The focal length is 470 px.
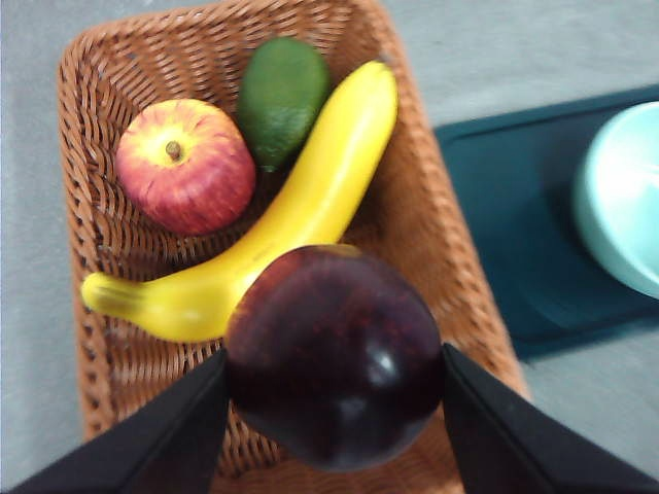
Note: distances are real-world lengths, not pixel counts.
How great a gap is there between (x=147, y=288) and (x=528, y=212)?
239 millimetres

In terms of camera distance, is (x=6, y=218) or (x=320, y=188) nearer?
(x=320, y=188)

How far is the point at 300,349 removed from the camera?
101mm

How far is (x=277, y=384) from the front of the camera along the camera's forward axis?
101mm

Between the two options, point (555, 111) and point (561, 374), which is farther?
point (555, 111)

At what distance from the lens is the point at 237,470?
24.6cm

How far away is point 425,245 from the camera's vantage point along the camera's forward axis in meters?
0.258

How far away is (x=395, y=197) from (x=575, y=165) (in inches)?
5.52

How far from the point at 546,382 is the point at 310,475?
0.493ft

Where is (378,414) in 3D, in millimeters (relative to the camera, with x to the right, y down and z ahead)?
(9, 35, 99)

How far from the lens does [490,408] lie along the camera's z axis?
8.9 cm

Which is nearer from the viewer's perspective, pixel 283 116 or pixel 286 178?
pixel 283 116

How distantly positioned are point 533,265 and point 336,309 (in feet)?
0.768

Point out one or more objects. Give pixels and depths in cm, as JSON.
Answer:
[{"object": "banana", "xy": [273, 226], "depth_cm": 25.3}, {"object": "plum", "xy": [335, 355], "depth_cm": 9.9}, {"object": "basket", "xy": [412, 221], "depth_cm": 26.7}, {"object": "red apple", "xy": [185, 165], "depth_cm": 23.5}, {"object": "green avocado", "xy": [281, 98], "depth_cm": 25.9}]

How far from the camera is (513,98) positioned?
343 millimetres

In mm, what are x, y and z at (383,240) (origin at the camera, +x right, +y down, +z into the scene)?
(29, -5, 292)

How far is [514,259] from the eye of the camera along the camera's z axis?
0.301m

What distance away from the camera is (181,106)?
0.245 m
